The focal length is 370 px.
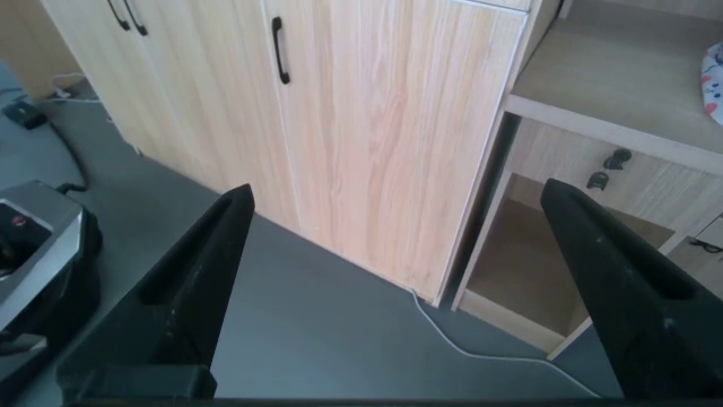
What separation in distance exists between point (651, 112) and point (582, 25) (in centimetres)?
26.6

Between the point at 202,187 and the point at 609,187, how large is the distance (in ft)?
3.91

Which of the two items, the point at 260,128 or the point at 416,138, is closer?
the point at 416,138

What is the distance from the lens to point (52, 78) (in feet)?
5.14

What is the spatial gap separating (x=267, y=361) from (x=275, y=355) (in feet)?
0.08

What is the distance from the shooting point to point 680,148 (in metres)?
0.47

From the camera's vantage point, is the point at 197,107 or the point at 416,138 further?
the point at 197,107

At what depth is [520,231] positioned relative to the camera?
1071 mm

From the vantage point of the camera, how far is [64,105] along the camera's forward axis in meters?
1.58

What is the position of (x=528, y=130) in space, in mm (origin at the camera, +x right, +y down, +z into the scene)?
(257, -132, 565)

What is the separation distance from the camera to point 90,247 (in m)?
0.98

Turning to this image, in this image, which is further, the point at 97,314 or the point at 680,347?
the point at 97,314

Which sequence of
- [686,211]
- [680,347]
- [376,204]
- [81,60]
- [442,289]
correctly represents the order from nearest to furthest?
1. [680,347]
2. [686,211]
3. [376,204]
4. [442,289]
5. [81,60]

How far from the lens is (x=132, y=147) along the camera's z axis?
56.09 inches

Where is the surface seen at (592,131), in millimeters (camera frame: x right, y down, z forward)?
(320, -118, 507)

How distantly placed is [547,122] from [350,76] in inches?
12.91

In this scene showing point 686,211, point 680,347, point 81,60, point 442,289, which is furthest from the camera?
point 81,60

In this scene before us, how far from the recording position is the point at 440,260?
866 millimetres

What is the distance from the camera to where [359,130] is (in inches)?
28.24

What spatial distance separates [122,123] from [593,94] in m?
1.36

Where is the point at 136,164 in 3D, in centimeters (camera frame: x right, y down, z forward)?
(-84.4, -19.6, 137.7)

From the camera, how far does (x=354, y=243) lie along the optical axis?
100.3 cm

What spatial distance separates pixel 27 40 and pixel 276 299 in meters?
1.47
